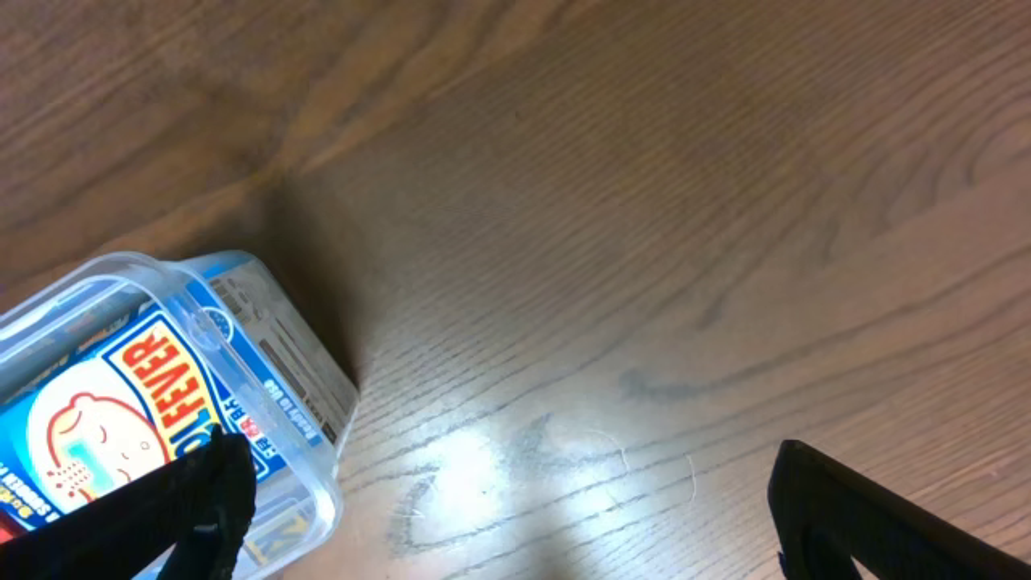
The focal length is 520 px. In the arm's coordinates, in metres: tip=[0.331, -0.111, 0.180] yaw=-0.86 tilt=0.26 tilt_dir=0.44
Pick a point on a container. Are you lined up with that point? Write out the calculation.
Container: at (134, 305)
Going straight down, the gripper lands at: (487, 288)
Gap right in the picture ≈ -0.162 m
Gap up in the picture ≈ -0.001 m
Picture right, in the arm's axes = (cos(yaw), sin(yaw)) = (cos(-0.86), sin(-0.86)) = (0.652, -0.758)
Picture up, in the arm's axes = (-sin(yaw), cos(yaw)) = (0.758, 0.652)
Move = gap right × picture right + gap up × picture up = -0.162 × (0.652, -0.758) + (-0.001) × (0.758, 0.652) = (-0.106, 0.122) m
Goal = tip + move = (0.331, -0.111) + (-0.106, 0.122) = (0.225, 0.011) m
Distance to move = √((-0.106)² + 0.122²) = 0.162 m
Lined up (within 0.02 m)? 0.162 ≥ 0.02, so no
